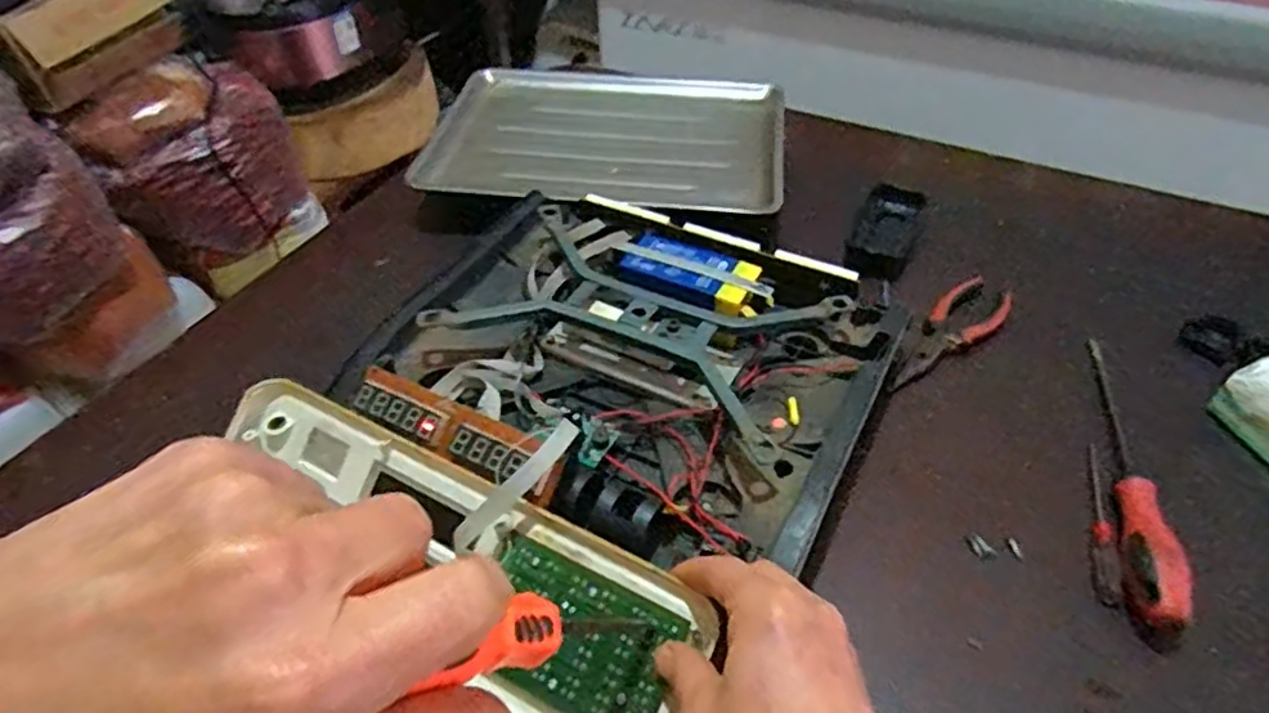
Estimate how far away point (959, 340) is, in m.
0.592
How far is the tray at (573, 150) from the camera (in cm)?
76.7
